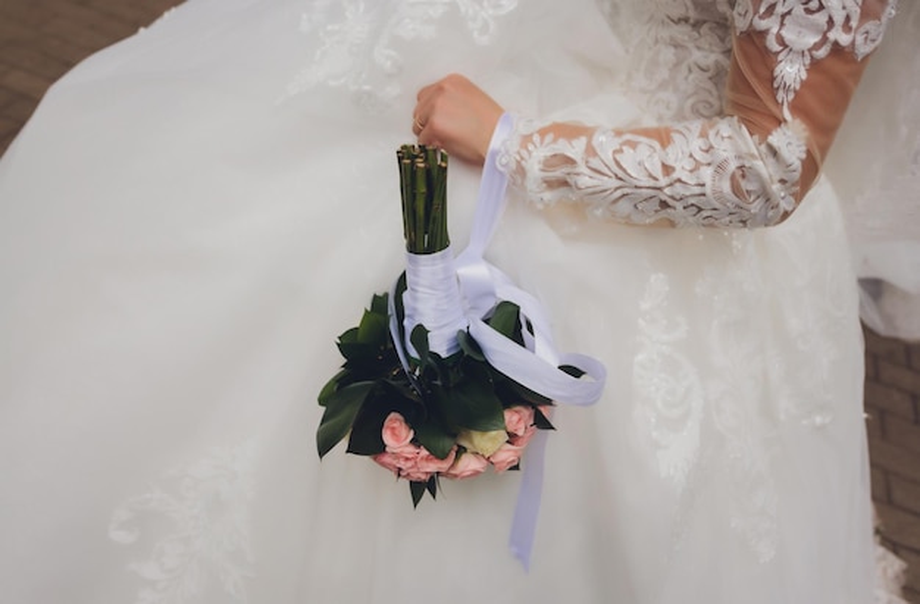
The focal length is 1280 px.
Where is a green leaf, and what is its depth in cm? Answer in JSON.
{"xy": [340, 415], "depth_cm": 111.4}
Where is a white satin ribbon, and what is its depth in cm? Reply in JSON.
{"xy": [491, 343], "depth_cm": 114.1}
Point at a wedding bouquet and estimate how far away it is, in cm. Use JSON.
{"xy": [431, 360], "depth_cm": 113.5}
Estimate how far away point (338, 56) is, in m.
1.269
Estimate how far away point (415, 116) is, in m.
1.293
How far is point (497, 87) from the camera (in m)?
1.333
